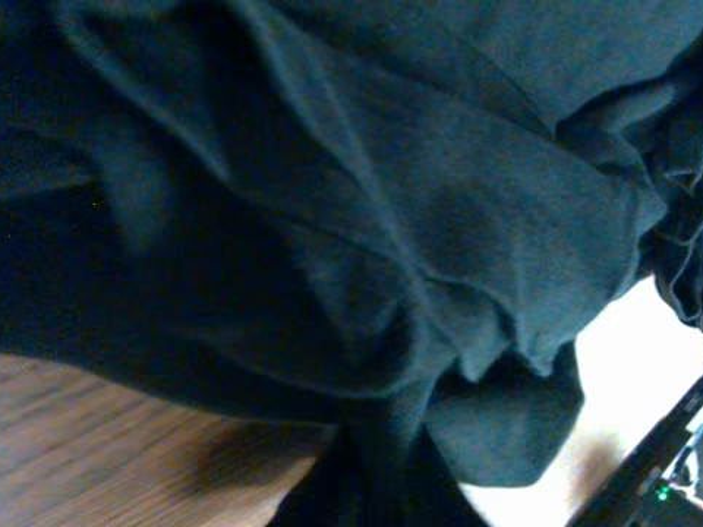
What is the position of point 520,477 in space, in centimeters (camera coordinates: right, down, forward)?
(4.2, 5.3, 11.5)

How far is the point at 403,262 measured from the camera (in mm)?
84

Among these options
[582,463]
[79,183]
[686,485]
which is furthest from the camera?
[686,485]

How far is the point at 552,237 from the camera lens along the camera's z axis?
10.1 centimetres

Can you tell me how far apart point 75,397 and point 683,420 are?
23.57 inches

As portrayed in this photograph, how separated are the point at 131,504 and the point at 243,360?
49mm

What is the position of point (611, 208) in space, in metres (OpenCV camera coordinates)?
(0.063, -0.013, 0.110)

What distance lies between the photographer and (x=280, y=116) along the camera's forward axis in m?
0.077

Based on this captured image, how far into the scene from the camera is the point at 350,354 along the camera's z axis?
0.276 ft

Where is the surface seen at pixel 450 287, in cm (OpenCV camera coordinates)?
(1.9, 0.5, 9.1)

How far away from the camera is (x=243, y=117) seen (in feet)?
0.252

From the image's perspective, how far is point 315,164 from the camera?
0.258 ft

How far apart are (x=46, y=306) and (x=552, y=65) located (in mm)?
121

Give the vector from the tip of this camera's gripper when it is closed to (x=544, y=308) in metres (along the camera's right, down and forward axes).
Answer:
(0.035, -0.024, 0.004)

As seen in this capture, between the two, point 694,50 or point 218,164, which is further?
point 694,50

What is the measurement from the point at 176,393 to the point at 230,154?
0.044 metres

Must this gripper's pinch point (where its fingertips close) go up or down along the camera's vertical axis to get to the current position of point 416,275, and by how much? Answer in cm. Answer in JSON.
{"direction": "up", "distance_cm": 3.2}

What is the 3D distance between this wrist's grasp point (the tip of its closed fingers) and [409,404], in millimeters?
15

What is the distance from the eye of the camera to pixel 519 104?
0.106 meters

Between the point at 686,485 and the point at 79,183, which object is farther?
the point at 686,485

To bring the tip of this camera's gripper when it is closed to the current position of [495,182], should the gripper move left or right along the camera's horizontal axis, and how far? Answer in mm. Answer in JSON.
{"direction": "right", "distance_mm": 23}

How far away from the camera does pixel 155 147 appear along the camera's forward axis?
7.4 cm

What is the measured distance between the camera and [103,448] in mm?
95

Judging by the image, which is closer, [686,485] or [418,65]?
[418,65]

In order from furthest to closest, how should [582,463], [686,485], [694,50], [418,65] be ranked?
1. [686,485]
2. [582,463]
3. [694,50]
4. [418,65]

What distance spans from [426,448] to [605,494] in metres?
0.450

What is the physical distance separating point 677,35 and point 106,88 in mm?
160
